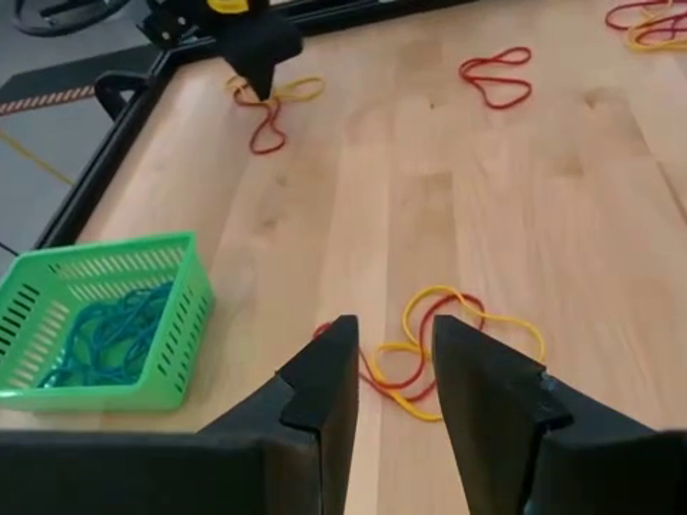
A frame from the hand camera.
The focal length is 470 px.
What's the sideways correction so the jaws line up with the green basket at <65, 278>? left 0.23 m
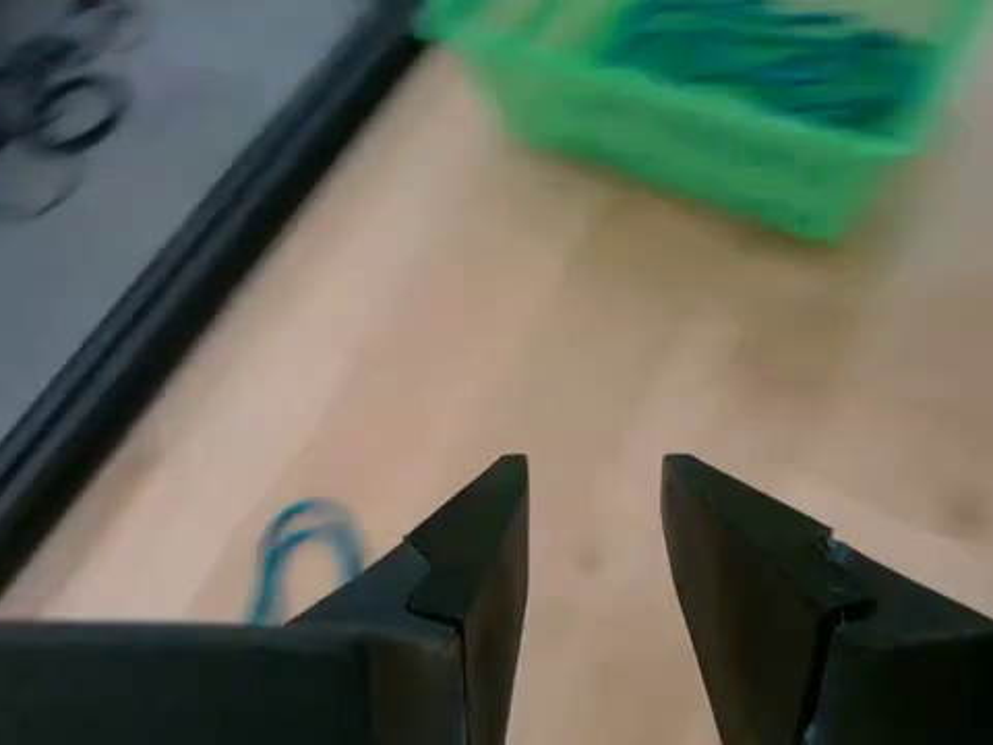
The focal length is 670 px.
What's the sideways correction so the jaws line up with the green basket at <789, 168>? right 0.06 m
